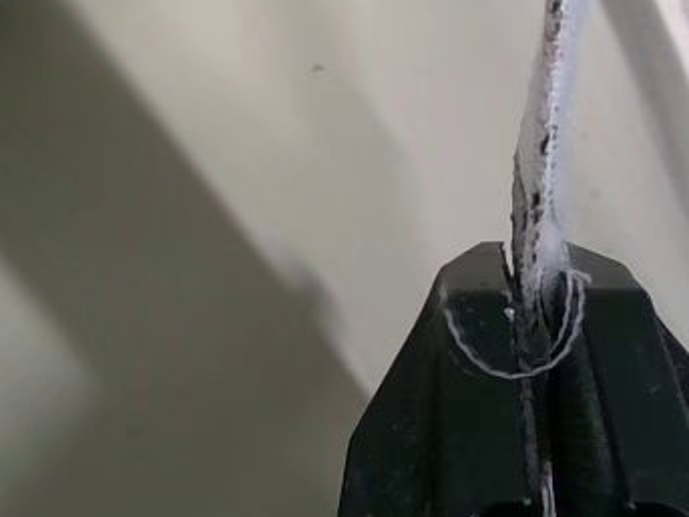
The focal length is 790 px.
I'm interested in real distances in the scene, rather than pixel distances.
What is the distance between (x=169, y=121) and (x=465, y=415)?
0.058m

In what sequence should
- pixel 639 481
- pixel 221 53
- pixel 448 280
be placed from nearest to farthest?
1. pixel 639 481
2. pixel 448 280
3. pixel 221 53

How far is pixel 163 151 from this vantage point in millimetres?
101

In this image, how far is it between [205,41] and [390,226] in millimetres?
43

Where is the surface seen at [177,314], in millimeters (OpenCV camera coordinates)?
(-19, 6, 97)

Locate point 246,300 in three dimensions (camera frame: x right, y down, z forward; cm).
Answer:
(-1.2, 0.5, 10.5)

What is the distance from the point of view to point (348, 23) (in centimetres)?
13.8

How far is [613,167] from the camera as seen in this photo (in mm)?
222

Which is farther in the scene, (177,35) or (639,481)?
(177,35)

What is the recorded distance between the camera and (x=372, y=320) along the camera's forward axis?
122mm

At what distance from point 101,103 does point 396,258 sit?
0.179 ft

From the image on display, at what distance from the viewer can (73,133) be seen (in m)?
0.093

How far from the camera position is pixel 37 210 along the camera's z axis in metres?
0.088

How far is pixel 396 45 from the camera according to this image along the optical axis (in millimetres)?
148

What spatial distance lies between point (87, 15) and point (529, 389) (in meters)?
0.068

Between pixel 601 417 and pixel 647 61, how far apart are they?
9.69 inches

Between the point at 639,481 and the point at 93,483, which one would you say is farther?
the point at 93,483

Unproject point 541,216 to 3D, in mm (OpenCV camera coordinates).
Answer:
(20, -4, 78)

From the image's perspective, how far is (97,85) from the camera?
96mm

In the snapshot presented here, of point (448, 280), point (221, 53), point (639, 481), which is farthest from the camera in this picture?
point (221, 53)

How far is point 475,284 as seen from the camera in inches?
3.21

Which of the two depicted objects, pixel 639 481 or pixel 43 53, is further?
pixel 43 53

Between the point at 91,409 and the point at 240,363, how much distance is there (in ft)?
0.064
